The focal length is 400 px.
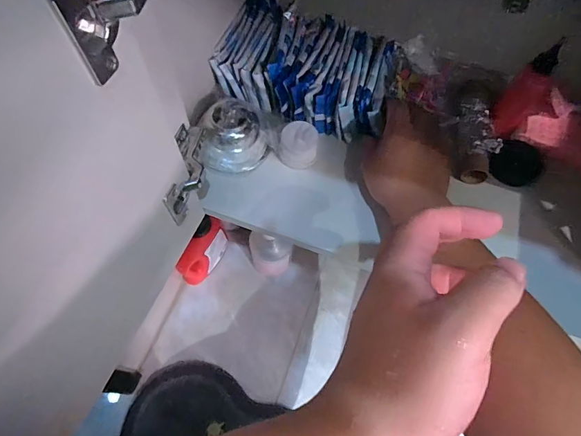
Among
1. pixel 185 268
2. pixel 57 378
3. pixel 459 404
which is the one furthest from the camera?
pixel 185 268

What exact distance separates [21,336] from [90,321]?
7.4 cm

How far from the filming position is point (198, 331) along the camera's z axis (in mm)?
752

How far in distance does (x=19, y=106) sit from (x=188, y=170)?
0.696 feet

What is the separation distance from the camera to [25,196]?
0.771 feet

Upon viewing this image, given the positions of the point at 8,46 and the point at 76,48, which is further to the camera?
the point at 76,48

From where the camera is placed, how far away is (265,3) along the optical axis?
0.54m

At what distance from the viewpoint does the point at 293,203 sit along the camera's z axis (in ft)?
1.61

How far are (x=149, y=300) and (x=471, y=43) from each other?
1.689ft

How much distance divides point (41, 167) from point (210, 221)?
451 millimetres

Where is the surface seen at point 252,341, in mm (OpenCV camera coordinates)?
(-71, 230, 750)

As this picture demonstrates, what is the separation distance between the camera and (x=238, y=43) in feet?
1.67

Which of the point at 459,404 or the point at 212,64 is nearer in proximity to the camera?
the point at 459,404

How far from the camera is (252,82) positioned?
50.0 centimetres

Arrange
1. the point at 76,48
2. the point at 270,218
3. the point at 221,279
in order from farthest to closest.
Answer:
the point at 221,279
the point at 270,218
the point at 76,48

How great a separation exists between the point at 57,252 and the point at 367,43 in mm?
439

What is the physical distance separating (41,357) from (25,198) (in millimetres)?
126

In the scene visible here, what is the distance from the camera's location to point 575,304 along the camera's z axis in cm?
46.0

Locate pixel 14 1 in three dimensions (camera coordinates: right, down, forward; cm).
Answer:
(-12.4, -9.8, 18.2)

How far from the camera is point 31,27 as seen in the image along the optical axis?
194 millimetres

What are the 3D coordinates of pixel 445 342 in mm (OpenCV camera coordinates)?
(67, 54, 170)

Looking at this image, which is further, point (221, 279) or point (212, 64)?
point (221, 279)

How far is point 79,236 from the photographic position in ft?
0.91
